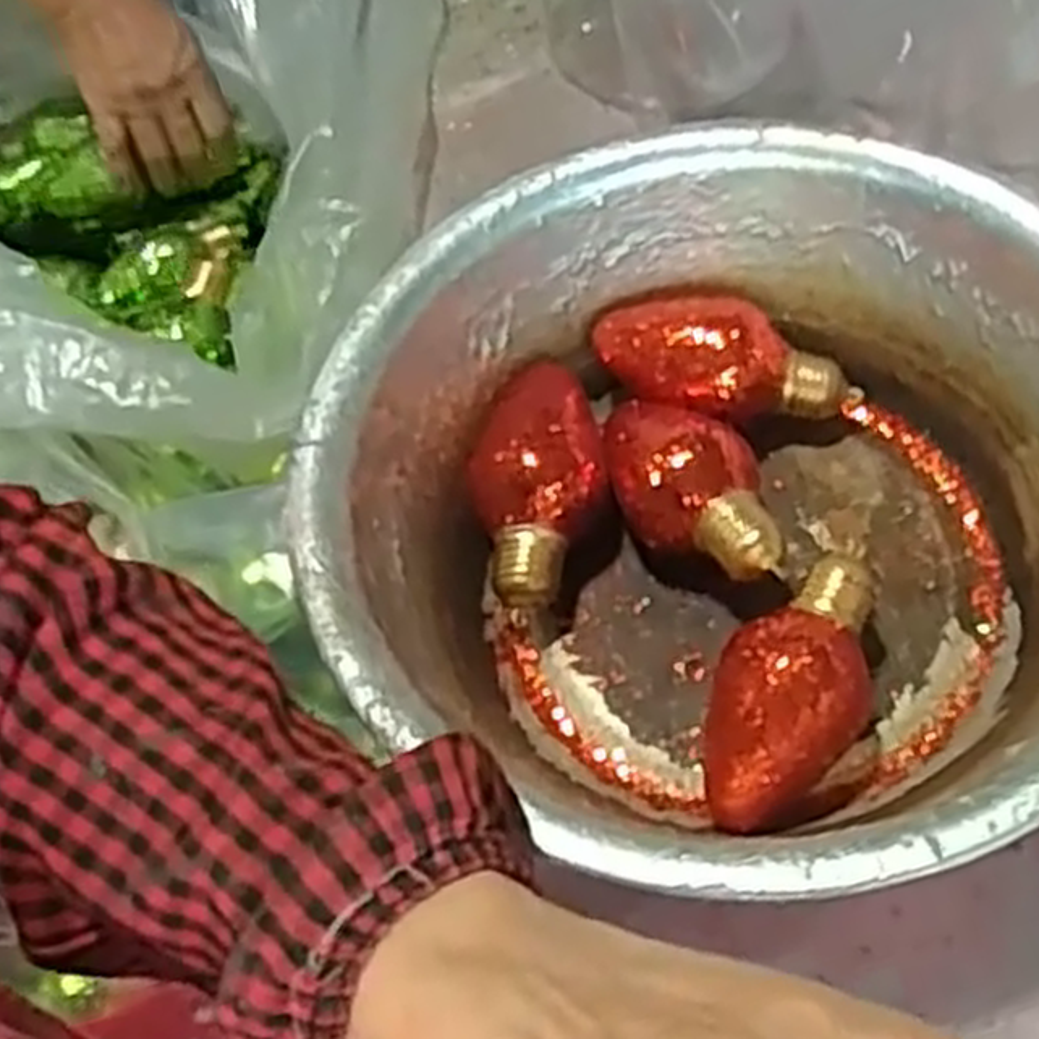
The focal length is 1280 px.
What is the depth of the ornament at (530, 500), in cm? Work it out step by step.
Edge pixels: (502, 386), (555, 599)
Real span ≈ 8.3 cm
Span in pixels = sqrt((555 - 502)^2 + (599 - 386)^2) = 219 px
Depth = focal length * real span / span in pixels = 1280 * 8.3 / 219 = 48.5 cm
